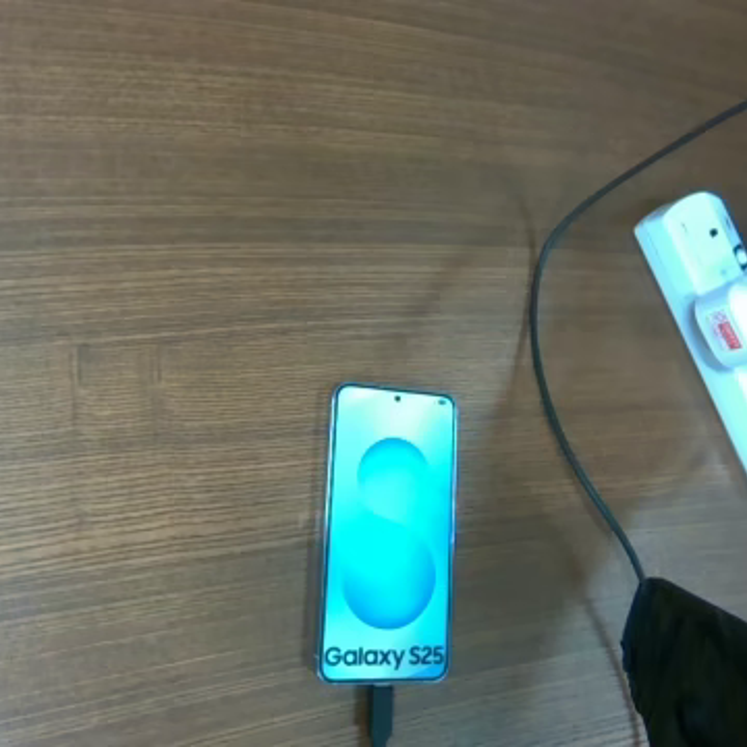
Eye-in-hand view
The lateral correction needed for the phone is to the right.
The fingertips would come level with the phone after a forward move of seven inches.
